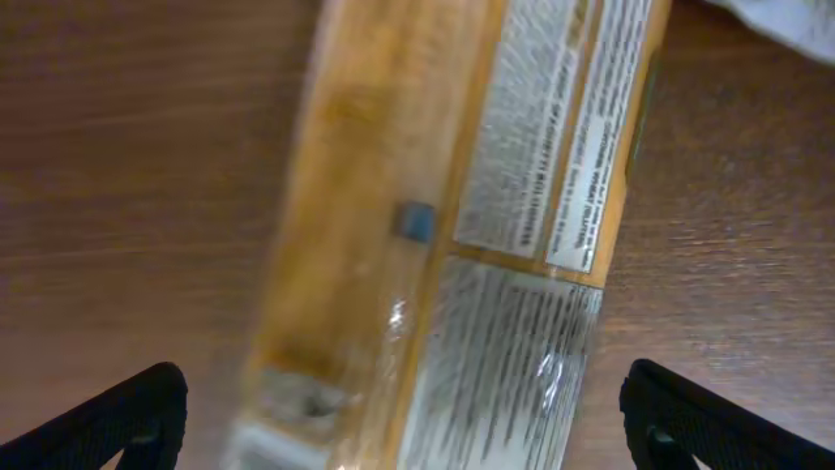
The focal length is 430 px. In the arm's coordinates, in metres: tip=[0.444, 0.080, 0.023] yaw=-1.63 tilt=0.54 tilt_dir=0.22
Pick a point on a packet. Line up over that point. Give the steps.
Packet: at (523, 196)
Spot straight below the gripper: (416, 383)
Gap right in the image ≈ 0.023 m
Gap up in the image ≈ 0.043 m
Image right, in the arm's axes = (cos(yaw), sin(yaw)) = (cos(-1.63), sin(-1.63)) = (-0.059, -0.998)
Image up, in the arm's axes = (-sin(yaw), cos(yaw)) = (0.998, -0.059)
Move = gap right · image right + gap up · image up = 0.023 · (-0.059, -0.998) + 0.043 · (0.998, -0.059) = (0.042, -0.025) m
Goal = tip + move = (0.444, 0.080) + (0.042, -0.025) = (0.486, 0.055) m
Length of the move = √(0.042² + (-0.025)²) = 0.049 m
Lined up before moving (within 0.02 m)? 0.049 ≥ 0.02, so no
